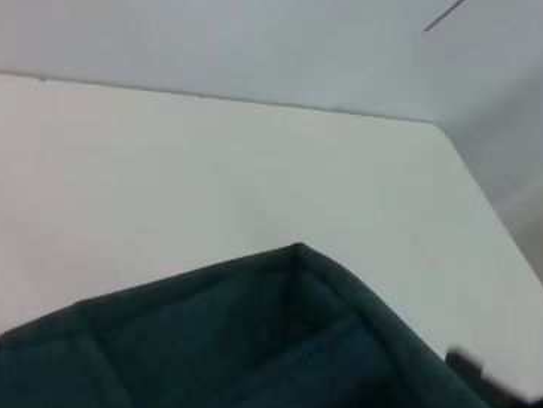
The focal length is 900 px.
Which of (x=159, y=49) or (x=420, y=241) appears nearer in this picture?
(x=159, y=49)

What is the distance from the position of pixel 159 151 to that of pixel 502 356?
341 millimetres

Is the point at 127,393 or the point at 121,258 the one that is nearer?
the point at 127,393

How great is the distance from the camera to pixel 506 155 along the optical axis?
1.121 meters

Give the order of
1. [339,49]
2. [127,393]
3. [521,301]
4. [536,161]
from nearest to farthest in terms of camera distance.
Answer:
[127,393], [339,49], [521,301], [536,161]

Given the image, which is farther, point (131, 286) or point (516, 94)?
point (516, 94)

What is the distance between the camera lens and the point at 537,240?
1.516 m

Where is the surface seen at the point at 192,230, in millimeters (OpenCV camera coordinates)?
(-45, 15, 528)

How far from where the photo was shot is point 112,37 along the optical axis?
506 mm

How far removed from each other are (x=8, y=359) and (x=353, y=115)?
462mm

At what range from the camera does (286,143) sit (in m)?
0.665

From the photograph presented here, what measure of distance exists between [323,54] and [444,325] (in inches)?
8.76

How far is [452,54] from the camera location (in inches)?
29.69

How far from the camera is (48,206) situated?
1.506 ft

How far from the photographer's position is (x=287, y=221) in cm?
60.6

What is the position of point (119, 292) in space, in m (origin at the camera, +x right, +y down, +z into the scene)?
(-0.070, 0.041, 0.429)

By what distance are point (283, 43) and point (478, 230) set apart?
1.051 feet

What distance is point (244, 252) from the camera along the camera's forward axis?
552 mm

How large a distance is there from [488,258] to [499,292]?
0.038m

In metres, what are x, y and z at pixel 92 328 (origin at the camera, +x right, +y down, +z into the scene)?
(-0.077, 0.054, 0.400)

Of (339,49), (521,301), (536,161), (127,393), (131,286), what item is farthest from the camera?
(536,161)

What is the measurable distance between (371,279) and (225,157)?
0.139 m

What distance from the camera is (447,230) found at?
78.0cm
